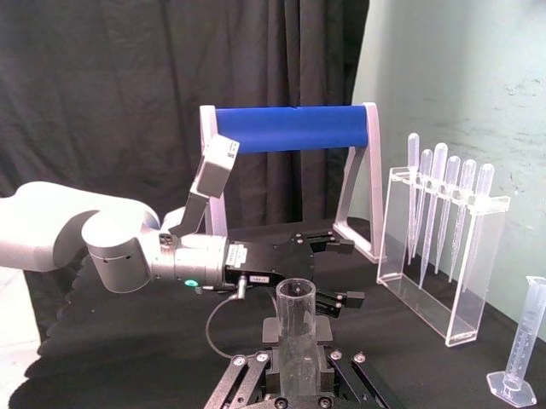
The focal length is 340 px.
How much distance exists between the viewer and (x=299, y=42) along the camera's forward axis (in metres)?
0.901

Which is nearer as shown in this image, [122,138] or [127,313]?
[127,313]

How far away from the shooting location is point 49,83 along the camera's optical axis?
1.074 m

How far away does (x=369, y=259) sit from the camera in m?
0.622

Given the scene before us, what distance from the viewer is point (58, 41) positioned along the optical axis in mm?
1036

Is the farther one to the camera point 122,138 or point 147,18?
point 122,138

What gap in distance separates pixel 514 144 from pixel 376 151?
1.191 ft

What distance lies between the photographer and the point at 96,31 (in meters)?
1.030

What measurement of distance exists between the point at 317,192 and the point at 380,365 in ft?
1.902

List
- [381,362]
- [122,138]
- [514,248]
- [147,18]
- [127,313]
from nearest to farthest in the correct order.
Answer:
[381,362], [127,313], [514,248], [147,18], [122,138]

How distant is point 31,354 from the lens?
50.89 inches

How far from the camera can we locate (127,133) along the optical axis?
1.135 metres

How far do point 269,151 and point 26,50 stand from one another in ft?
3.288

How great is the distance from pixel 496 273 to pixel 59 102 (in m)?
1.367

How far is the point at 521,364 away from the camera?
33.6cm

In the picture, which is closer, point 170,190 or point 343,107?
point 343,107

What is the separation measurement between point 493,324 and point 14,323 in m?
1.781

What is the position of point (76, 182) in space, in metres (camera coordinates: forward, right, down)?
(1.185, -0.710, -0.097)

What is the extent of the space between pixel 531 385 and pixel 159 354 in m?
0.420

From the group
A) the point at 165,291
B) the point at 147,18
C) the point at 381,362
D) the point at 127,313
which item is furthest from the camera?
the point at 147,18

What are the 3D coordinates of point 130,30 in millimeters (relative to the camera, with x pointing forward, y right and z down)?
(1035, -455, -560)

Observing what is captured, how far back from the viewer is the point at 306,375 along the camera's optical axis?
0.145 m

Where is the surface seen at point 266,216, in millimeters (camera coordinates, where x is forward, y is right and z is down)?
(1123, -32, 20)
